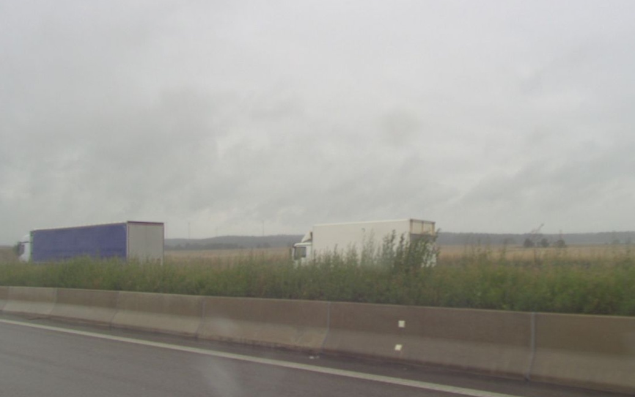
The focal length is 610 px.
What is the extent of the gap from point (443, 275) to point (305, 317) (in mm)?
2431

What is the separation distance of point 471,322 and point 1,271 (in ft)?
61.8

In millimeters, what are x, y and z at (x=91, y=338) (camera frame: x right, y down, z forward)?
(-4706, 2831, 12494)

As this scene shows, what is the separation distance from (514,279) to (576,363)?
1.61 m

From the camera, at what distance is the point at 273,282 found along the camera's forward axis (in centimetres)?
1169

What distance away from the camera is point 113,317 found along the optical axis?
1467cm

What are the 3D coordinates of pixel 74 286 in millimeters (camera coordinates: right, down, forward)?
(-6730, 2378, 16768)

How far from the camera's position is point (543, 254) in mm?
9003

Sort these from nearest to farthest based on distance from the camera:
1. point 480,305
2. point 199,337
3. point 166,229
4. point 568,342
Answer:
point 568,342 < point 480,305 < point 199,337 < point 166,229

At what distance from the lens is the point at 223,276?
1301 centimetres

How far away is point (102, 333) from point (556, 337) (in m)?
10.9

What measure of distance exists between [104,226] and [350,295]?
3165cm

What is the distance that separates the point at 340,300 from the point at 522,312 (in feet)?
10.7

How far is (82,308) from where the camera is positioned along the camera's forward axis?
15965mm

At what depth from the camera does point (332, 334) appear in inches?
389

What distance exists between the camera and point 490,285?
8.65 meters

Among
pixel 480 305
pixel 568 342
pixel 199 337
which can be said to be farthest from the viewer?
pixel 199 337

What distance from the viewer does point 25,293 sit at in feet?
60.9

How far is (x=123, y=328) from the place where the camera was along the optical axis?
1411 cm

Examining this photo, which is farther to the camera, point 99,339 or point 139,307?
point 139,307

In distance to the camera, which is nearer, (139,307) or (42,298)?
(139,307)

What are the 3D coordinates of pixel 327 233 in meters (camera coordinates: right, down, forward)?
(0.57, 1.87, 33.07)
